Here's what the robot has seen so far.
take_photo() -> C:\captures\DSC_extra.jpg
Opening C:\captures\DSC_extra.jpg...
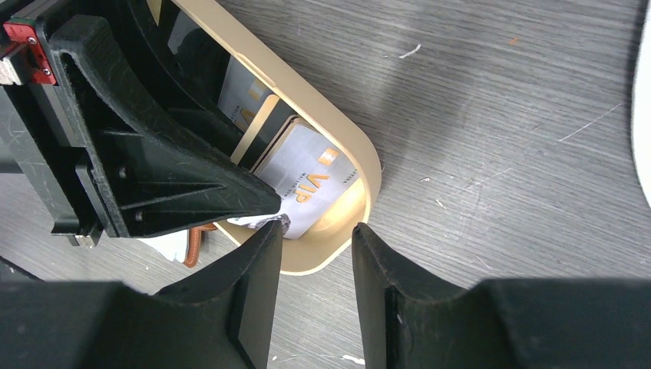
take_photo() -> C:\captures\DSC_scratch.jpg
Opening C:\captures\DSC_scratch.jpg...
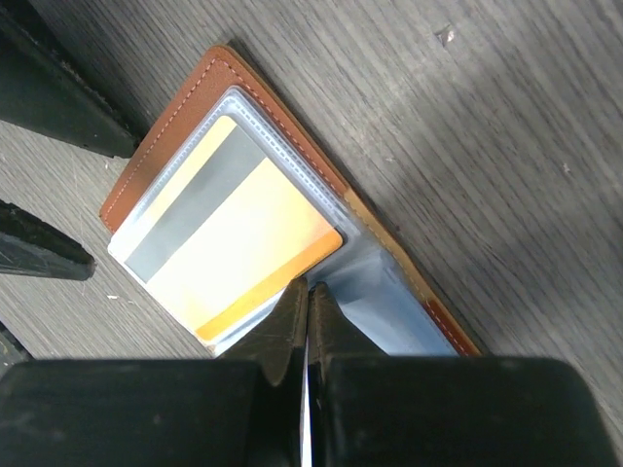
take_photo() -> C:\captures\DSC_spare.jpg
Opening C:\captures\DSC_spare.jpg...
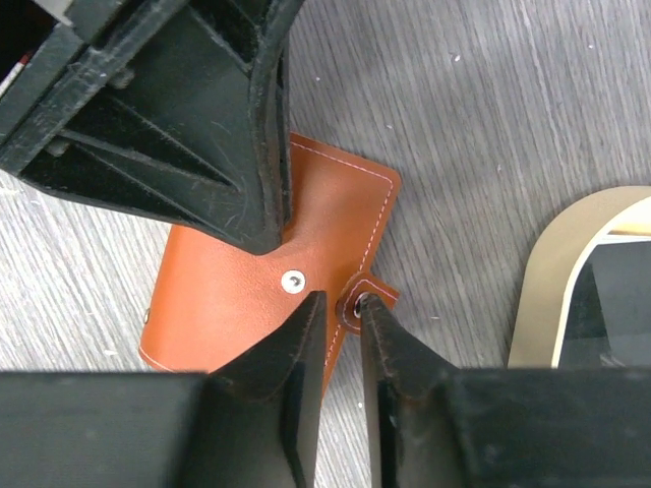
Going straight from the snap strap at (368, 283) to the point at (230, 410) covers 0.126 metres.
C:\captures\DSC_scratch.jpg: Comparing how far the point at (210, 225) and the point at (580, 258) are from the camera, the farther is the point at (210, 225).
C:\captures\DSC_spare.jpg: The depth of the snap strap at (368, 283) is 0.166 metres.
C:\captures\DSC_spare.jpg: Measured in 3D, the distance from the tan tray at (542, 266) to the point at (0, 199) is 0.215 metres.
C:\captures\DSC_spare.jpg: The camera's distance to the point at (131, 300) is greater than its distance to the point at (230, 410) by 0.148 metres.
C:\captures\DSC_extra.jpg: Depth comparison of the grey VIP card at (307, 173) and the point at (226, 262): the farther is the grey VIP card at (307, 173).
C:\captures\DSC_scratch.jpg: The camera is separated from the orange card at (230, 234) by 0.145 metres.
